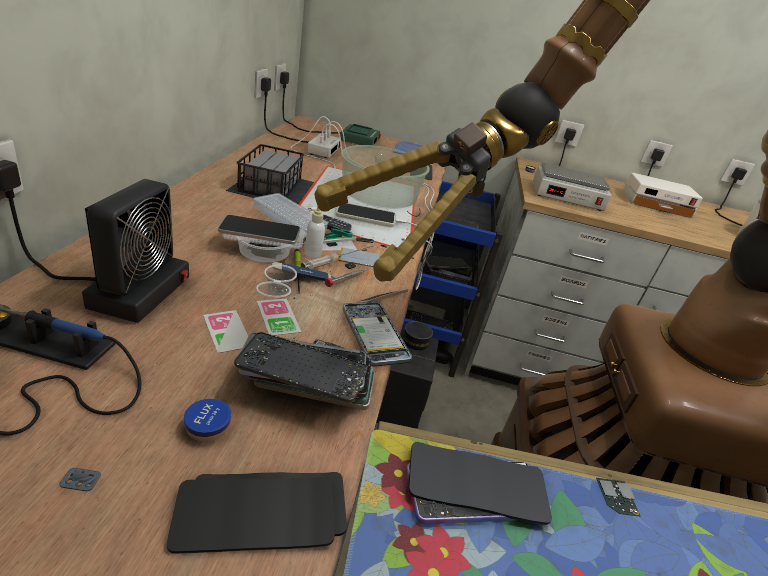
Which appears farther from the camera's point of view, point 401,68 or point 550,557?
point 401,68

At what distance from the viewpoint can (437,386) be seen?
180.9 cm

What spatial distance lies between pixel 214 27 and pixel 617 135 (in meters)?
1.44

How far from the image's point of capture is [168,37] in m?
1.07

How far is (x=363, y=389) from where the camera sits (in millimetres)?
658

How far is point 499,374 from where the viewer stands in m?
1.89

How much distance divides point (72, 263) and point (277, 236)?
13.78 inches

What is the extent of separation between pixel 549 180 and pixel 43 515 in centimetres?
145.3

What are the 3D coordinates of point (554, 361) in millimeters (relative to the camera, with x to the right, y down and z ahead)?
(618, 266, 1755)

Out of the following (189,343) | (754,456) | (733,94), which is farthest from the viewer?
(733,94)

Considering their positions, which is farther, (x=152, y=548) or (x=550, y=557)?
(x=550, y=557)

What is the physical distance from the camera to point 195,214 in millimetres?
1062

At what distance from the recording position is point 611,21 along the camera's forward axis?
2.084 feet

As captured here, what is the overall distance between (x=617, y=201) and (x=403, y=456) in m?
1.40

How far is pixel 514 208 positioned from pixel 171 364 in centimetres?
133.6

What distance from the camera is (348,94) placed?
6.320 ft

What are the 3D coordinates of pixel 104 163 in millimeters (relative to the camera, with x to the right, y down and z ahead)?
(-560, -250, 971)

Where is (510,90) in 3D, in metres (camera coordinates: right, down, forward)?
(0.185, -0.289, 0.708)

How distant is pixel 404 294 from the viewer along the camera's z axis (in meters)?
0.94

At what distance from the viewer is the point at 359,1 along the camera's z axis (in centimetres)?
175.8

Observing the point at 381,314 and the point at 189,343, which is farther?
the point at 381,314

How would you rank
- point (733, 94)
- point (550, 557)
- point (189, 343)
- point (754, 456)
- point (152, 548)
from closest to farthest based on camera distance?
point (152, 548) → point (550, 557) → point (189, 343) → point (754, 456) → point (733, 94)

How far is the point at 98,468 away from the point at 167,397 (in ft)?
0.38
